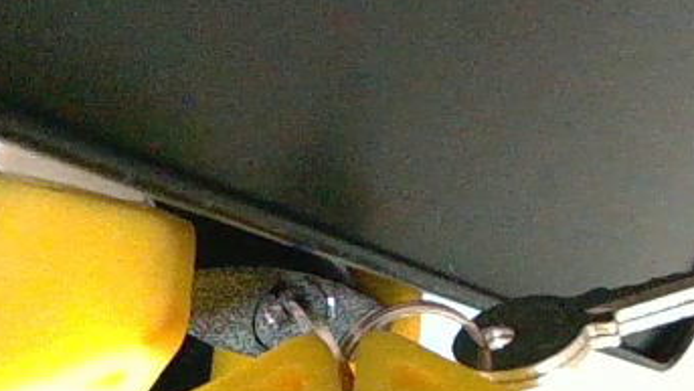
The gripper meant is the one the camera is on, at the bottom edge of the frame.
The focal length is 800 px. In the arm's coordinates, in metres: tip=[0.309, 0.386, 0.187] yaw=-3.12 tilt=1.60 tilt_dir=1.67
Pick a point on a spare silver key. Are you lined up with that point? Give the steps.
Spare silver key: at (605, 319)
Going straight down, the gripper lands at: (347, 379)
Offset right in the picture ≈ 0.010 m
Offset up in the picture ≈ -0.007 m (as if seen from straight overhead; perspective puts the point's pixel above the landing spot)
Picture right, in the arm's axes = (cos(yaw), sin(yaw)) = (cos(-3.12), sin(-3.12)) = (-1.000, -0.022)
Picture up, in the arm's axes = (-sin(yaw), cos(yaw)) = (0.022, -1.000)
Move = offset right × picture right + offset up × picture up = 0.010 × (-1.000, -0.022) + (-0.007) × (0.022, -1.000) = (-0.010, 0.007) m
Goal = tip + move = (0.309, 0.386) + (-0.010, 0.007) = (0.299, 0.393) m
Length of the move = √((-0.010)² + 0.007²) = 0.012 m
Lined up (within 0.02 m)? 0.012 < 0.02, so yes
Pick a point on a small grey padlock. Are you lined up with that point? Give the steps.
Small grey padlock: at (233, 304)
Going straight down, the gripper lands at: (347, 379)
Offset right in the picture ≈ -0.002 m
Offset up in the picture ≈ -0.016 m (as if seen from straight overhead; perspective puts the point's pixel above the landing spot)
Picture right, in the arm's axes = (cos(yaw), sin(yaw)) = (cos(-3.12), sin(-3.12)) = (-1.000, -0.022)
Picture up, in the arm's axes = (-sin(yaw), cos(yaw)) = (0.022, -1.000)
Move = offset right × picture right + offset up × picture up = -0.002 × (-1.000, -0.022) + (-0.016) × (0.022, -1.000) = (0.002, 0.016) m
Goal = tip + move = (0.309, 0.386) + (0.002, 0.016) = (0.311, 0.402) m
Length of the move = √(0.002² + 0.016²) = 0.016 m
Lined up (within 0.02 m)? 0.016 < 0.02, so yes
